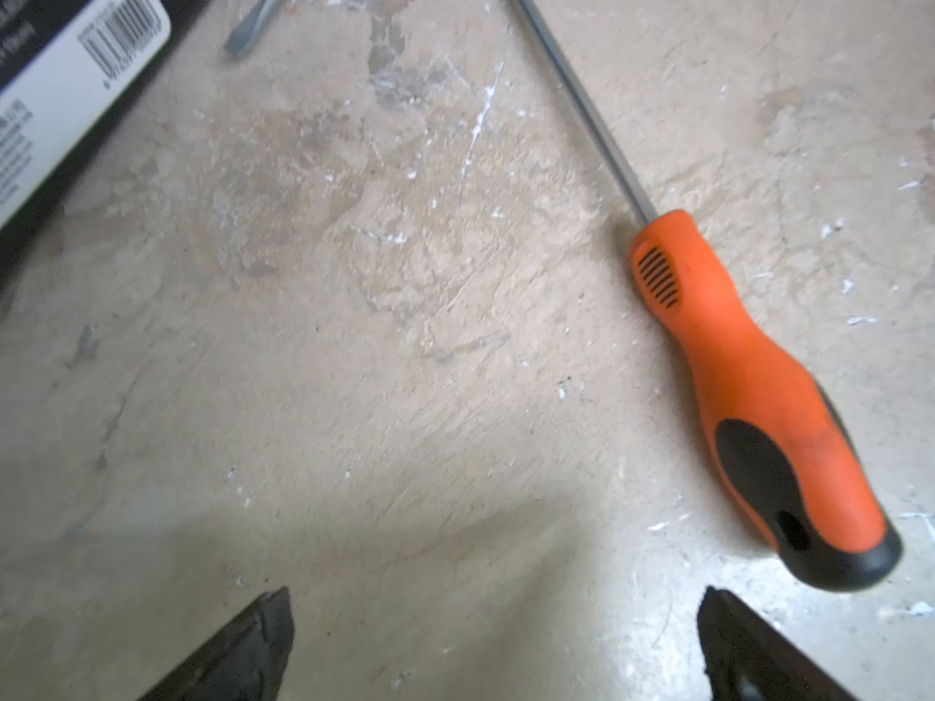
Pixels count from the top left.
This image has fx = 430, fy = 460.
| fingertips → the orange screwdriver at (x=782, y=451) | 80 millimetres |
